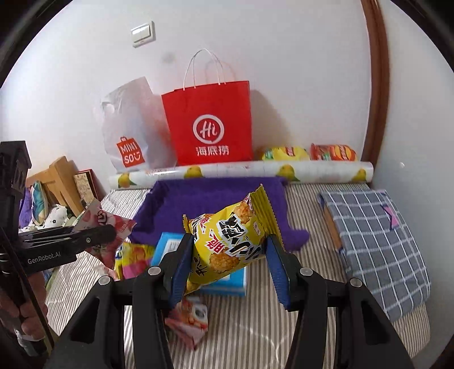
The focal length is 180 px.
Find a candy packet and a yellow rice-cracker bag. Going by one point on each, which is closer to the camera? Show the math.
Candy packet: pixel (105, 224), depth ≈ 15.8 cm
Yellow rice-cracker bag: pixel (230, 241), depth ≈ 9.7 cm
Comparison: 9.7 < 15.8
Closer to the camera: yellow rice-cracker bag
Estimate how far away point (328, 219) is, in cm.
34.7
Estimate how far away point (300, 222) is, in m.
0.369
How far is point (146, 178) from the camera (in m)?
0.485
